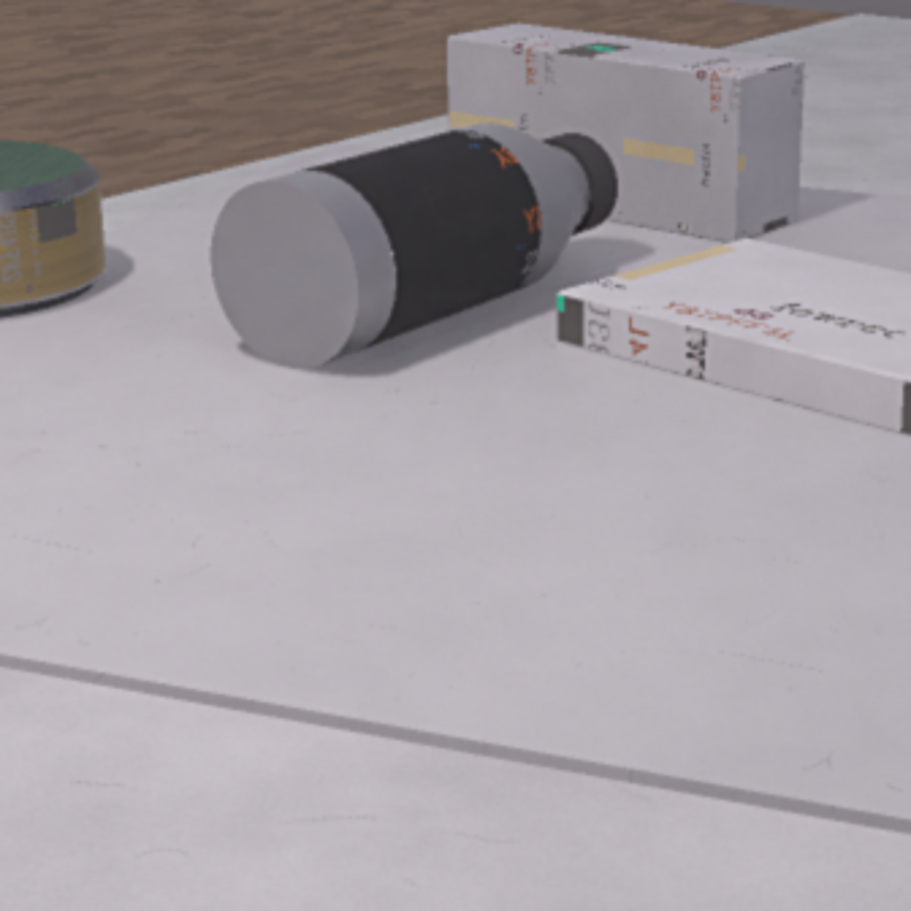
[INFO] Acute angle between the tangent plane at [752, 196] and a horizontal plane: 90°
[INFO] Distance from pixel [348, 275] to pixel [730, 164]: 18.1 centimetres
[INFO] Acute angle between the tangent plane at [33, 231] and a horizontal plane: 90°
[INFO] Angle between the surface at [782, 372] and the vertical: 0°
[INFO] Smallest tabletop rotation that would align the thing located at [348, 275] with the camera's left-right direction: 54°
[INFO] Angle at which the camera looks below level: 20°
